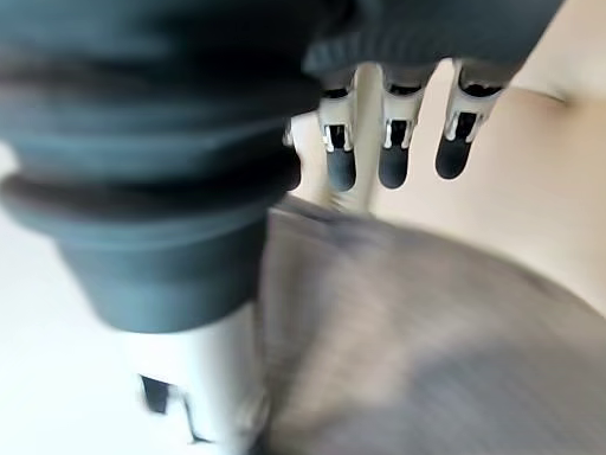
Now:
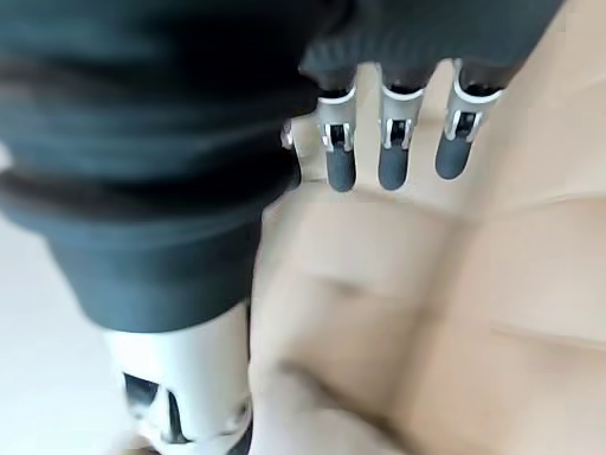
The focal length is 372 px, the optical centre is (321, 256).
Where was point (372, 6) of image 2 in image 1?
on the gripper
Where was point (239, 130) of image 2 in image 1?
on the gripper
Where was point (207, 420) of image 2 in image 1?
on the gripper
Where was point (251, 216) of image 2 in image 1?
on the gripper
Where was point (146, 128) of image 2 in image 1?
on the gripper
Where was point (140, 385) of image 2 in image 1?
on the gripper
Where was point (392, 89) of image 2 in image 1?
on the gripper
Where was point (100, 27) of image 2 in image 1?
on the gripper
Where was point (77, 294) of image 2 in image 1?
on the gripper
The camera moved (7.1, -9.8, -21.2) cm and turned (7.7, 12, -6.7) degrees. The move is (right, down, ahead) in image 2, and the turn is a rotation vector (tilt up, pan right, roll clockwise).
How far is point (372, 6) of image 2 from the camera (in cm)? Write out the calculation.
Same point in image 1: it moves with the camera, so can't triangulate
Depth ~ 5.9 cm
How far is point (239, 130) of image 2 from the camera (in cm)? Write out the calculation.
Same point in image 1: it moves with the camera, so can't triangulate
Depth ~ 5.4 cm
